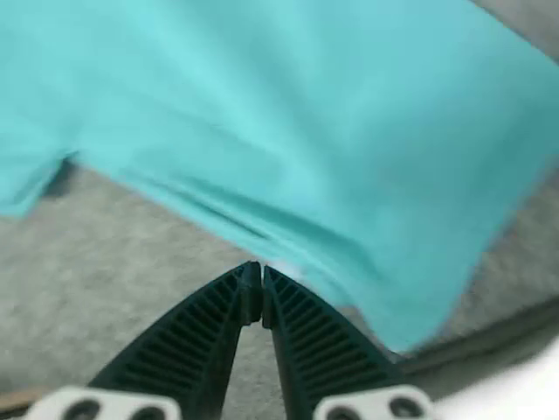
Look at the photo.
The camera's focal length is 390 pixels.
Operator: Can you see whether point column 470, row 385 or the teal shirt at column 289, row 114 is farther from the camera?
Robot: Point column 470, row 385 is deeper.
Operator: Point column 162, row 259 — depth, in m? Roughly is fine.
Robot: That's 0.21 metres.
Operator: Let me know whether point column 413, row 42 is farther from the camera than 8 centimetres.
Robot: yes
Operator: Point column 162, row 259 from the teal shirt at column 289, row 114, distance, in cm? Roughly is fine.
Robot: My estimate is 10 centimetres.
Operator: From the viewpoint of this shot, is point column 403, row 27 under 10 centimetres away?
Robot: no
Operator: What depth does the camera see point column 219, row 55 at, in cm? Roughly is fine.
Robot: 17 centimetres.
